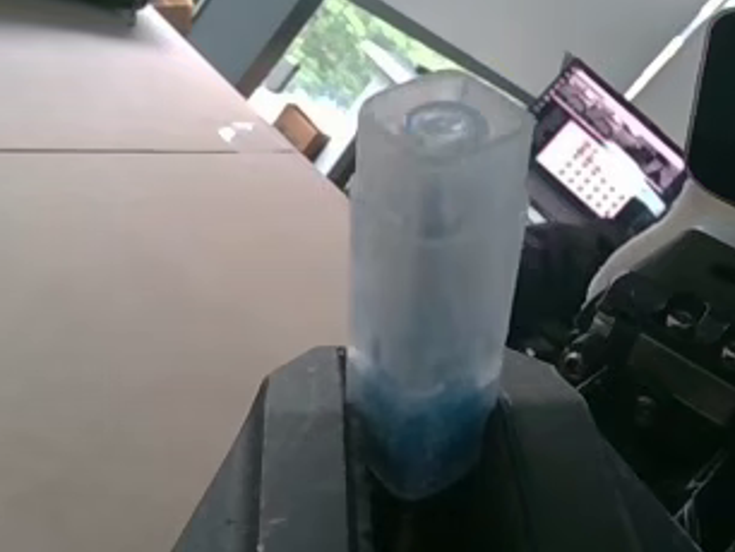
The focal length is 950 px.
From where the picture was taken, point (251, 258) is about 522 millimetres away.
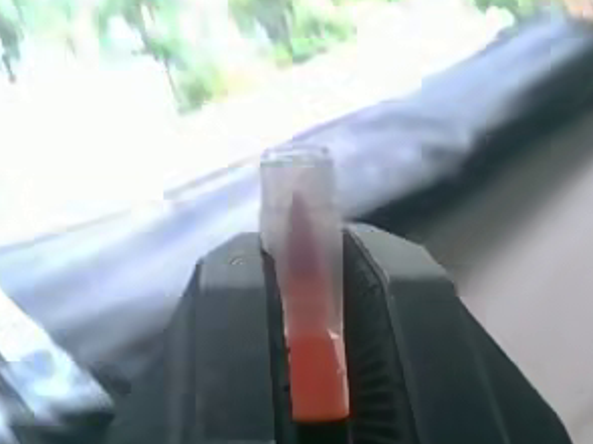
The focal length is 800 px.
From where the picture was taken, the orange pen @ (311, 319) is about 90 millimetres away.
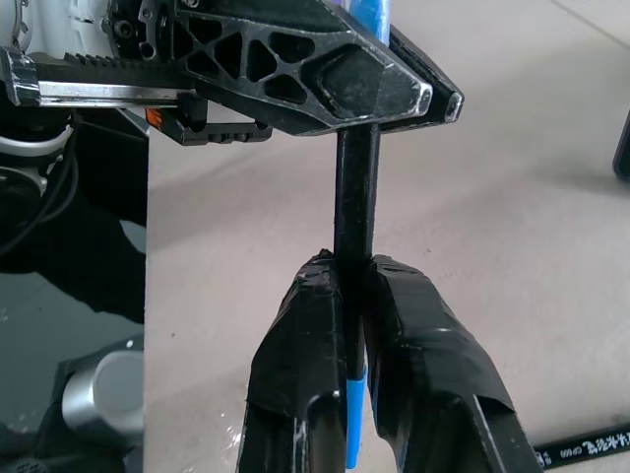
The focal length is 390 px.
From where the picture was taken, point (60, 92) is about 91 millimetres away.
